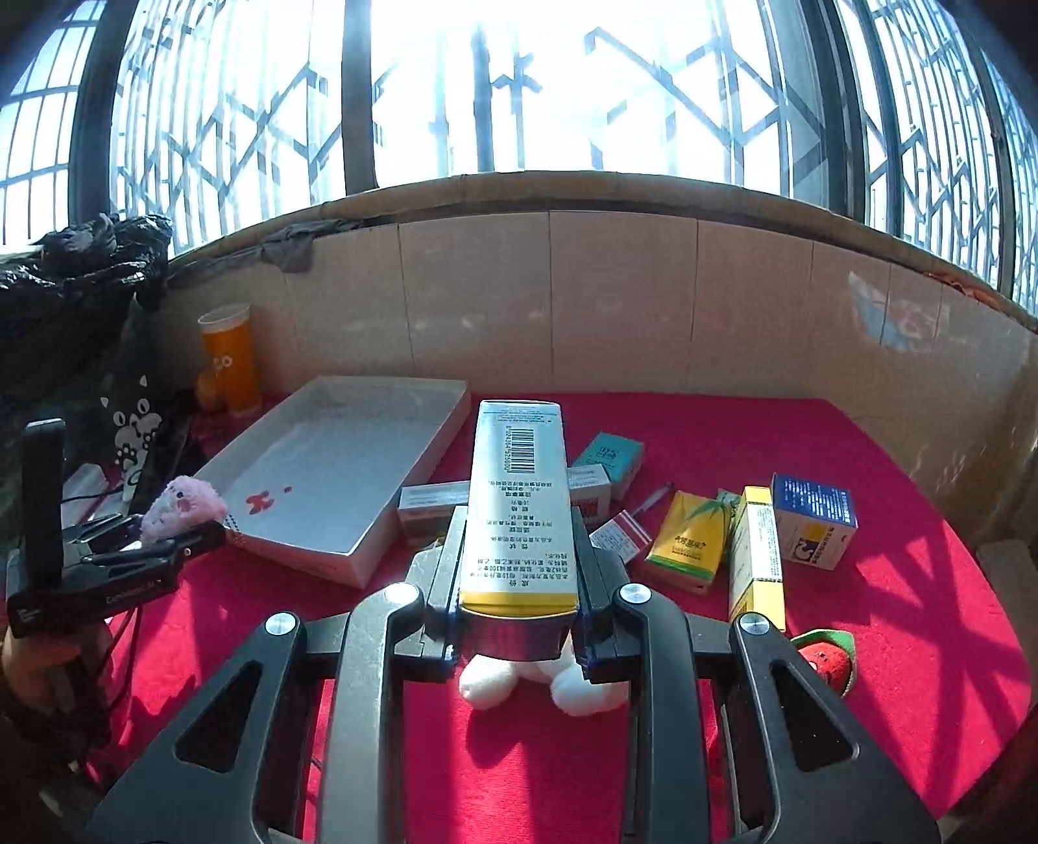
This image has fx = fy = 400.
[request] If the camera were centred on the white plush at column 488, row 681 and should pan to centre the pink plush at column 189, row 502, which pan direction would be an error, right or left?
[reply] right
[request] Split the photo with one vertical cut so the white plush at column 488, row 681 and the pink plush at column 189, row 502 land in different parts: is the pink plush at column 189, row 502 in the right or left part?
[reply] left
